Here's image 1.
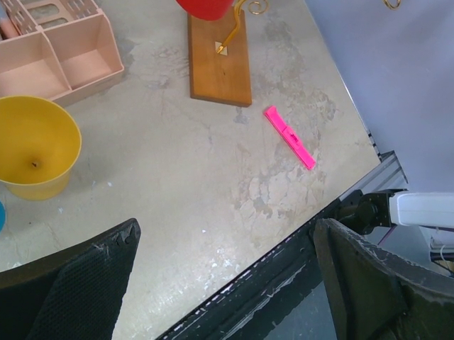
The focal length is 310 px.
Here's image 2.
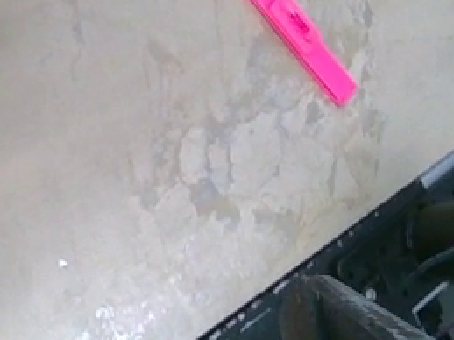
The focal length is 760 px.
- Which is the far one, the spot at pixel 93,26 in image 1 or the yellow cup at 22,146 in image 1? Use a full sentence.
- When the spot at pixel 93,26 in image 1 and the yellow cup at 22,146 in image 1 are compared by camera distance, the farther is the spot at pixel 93,26 in image 1.
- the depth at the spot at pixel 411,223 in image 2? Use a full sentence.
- Seen from the camera, the spot at pixel 411,223 in image 2 lies at a depth of 65.2cm.
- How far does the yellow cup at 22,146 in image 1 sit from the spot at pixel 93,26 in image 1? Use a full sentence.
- The spot at pixel 93,26 in image 1 and the yellow cup at 22,146 in image 1 are 19.3cm apart.
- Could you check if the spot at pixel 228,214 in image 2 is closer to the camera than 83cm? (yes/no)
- Yes.
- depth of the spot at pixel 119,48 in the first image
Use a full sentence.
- The distance between the camera and the spot at pixel 119,48 in the first image comes out to 51.6cm.
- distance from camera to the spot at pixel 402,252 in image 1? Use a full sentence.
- From where the picture was taken, the spot at pixel 402,252 in image 1 is about 73.2cm away.
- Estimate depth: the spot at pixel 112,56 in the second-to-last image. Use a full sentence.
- The z-distance from the camera to the spot at pixel 112,56 in the second-to-last image is 46.8cm.
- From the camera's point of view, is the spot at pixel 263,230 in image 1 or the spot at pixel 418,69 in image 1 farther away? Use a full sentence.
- When the spot at pixel 418,69 in image 1 and the spot at pixel 263,230 in image 1 are compared by camera distance, the farther is the spot at pixel 418,69 in image 1.
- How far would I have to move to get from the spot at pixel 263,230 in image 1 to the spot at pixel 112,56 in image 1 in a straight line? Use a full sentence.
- The real-world distance between the spot at pixel 263,230 in image 1 and the spot at pixel 112,56 in image 1 is approximately 38.3cm.
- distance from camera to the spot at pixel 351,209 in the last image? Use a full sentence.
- Seen from the camera, the spot at pixel 351,209 in the last image lies at a depth of 63.8cm.
